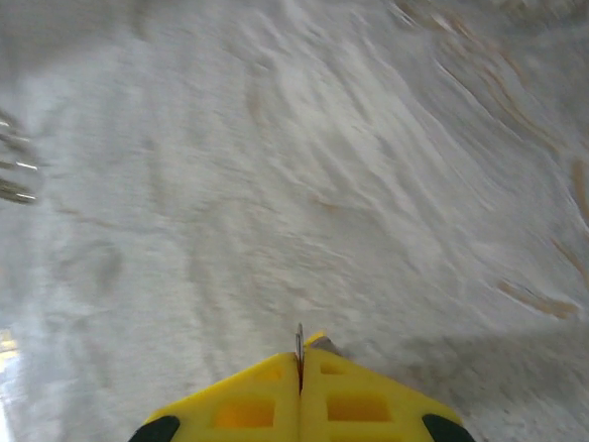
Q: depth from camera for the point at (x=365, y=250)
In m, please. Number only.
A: 0.147
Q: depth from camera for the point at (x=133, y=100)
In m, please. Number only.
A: 0.206
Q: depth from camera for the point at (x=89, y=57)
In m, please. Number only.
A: 0.226
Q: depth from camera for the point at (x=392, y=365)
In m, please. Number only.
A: 0.133
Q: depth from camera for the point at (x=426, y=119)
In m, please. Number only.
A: 0.153
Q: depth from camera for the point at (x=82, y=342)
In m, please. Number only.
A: 0.175
